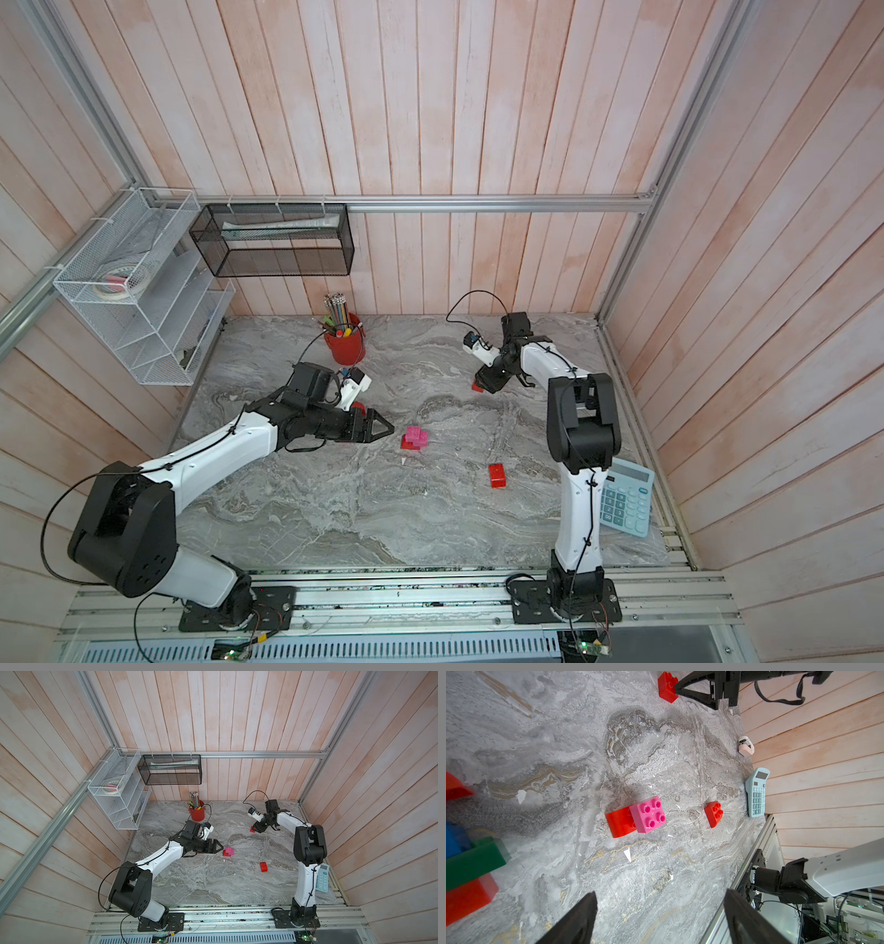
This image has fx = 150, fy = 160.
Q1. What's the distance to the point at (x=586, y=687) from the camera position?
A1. approximately 19.6 cm

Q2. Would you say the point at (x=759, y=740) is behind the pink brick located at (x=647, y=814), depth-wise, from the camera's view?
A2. yes

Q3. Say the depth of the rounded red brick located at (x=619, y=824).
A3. approximately 19.0 cm

